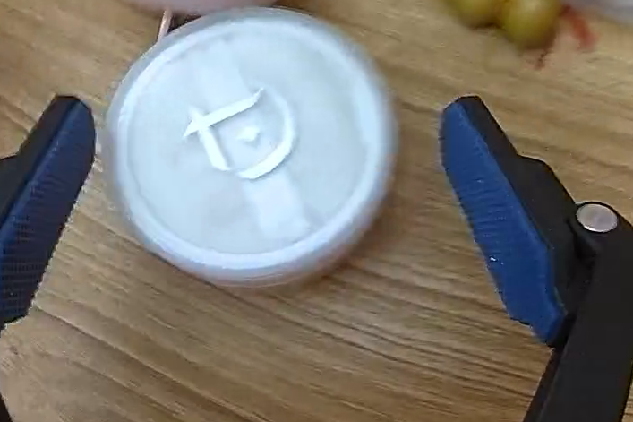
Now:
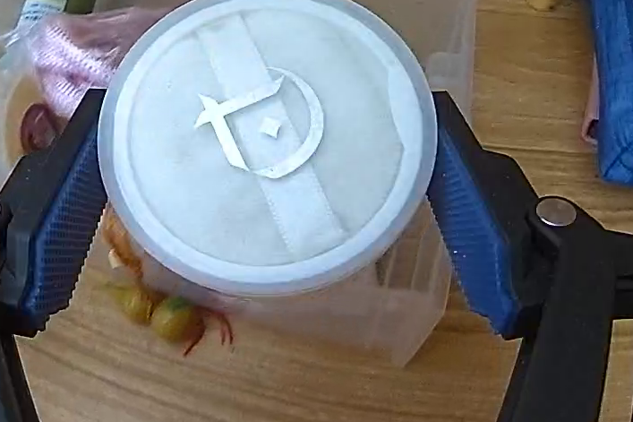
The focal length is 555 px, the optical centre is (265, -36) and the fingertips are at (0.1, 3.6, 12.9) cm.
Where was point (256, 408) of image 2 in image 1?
[631, 138]
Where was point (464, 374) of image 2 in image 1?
out of view
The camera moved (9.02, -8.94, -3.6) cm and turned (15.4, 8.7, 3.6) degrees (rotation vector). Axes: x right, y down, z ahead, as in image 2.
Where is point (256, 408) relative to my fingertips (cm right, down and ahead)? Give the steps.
Same point in image 1: (631, 138)
Lens distortion: too large to triangulate
Depth by eye ≈ 15.7 cm
Right of the camera ≈ -0.3 cm
Down from the camera ≈ 16.4 cm
From the fingertips = (right, down, depth) − fingertips = (-0.3, 16.4, 15.7) − (0.1, 3.6, 12.9) = (-0.4, 12.8, 2.8) cm
If I closed now, would that point be between the fingertips? no
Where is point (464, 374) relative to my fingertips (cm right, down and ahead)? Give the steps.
Same point in image 1: out of view, so can't triangulate
Depth by eye ≈ 15.9 cm
Right of the camera ≈ 7.6 cm
Down from the camera ≈ 15.7 cm
From the fingertips = (right, down, depth) − fingertips = (7.6, 15.7, 15.9) − (0.1, 3.6, 12.9) = (7.5, 12.1, 3.0) cm
If I closed now, would that point be between the fingertips? no
